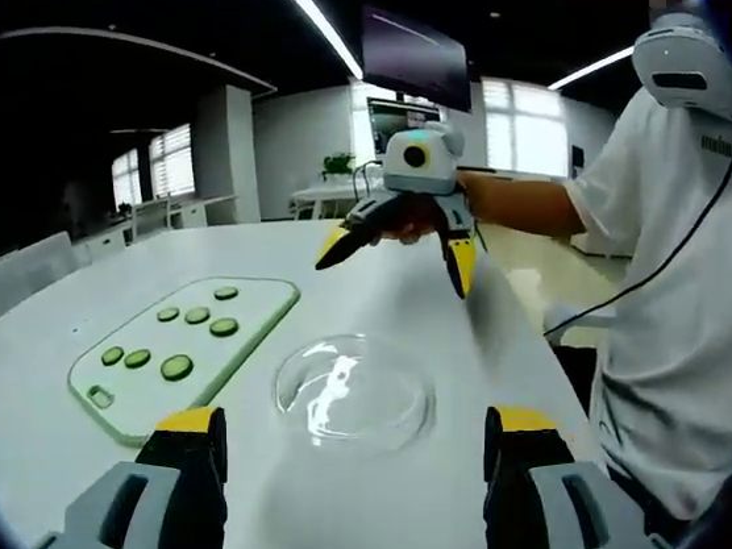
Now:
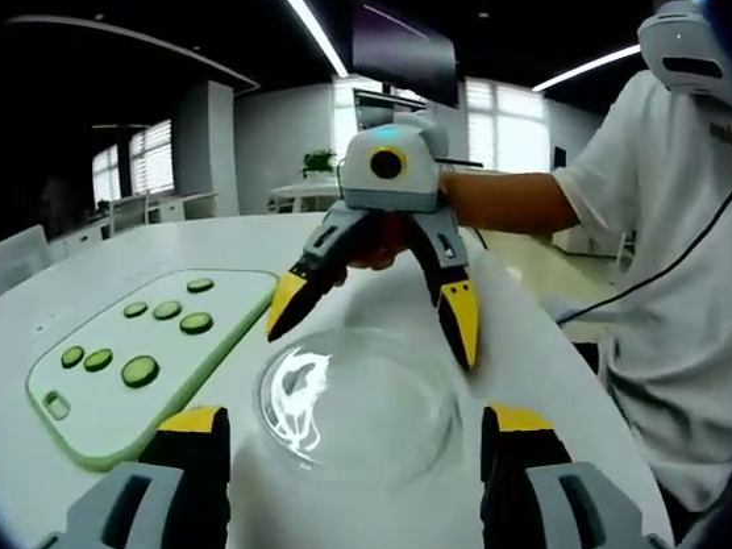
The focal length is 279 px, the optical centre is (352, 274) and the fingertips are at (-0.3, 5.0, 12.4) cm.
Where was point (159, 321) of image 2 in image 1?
[191, 325]
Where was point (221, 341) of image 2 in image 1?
[246, 342]
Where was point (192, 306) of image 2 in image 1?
[220, 311]
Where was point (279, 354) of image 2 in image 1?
[295, 354]
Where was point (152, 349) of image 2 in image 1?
[186, 349]
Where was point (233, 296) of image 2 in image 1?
[256, 303]
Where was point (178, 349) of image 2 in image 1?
[209, 349]
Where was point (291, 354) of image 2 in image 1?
[305, 354]
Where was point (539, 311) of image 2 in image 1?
[528, 318]
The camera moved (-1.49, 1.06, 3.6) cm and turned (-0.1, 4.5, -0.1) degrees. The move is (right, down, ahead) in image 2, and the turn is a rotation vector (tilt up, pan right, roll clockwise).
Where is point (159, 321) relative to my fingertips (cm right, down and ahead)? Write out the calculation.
Same point in image 1: (191, 325)
Lens distortion: too large to triangulate
Depth ≈ 21.4 cm
Right of the camera ≈ -18.2 cm
Down from the camera ≈ 4.4 cm
From the fingertips = (right, down, depth) - fingertips = (-18.2, 4.4, 21.4) - (-0.3, 5.0, 12.4) = (-17.9, -0.6, 9.0) cm
Between the fingers? no
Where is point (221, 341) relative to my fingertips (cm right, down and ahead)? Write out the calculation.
Same point in image 1: (246, 342)
Lens distortion: too large to triangulate
Depth ≈ 19.1 cm
Right of the camera ≈ -10.0 cm
Down from the camera ≈ 5.1 cm
From the fingertips = (right, down, depth) - fingertips = (-10.0, 5.1, 19.1) - (-0.3, 5.0, 12.4) = (-9.7, 0.1, 6.7) cm
Between the fingers? no
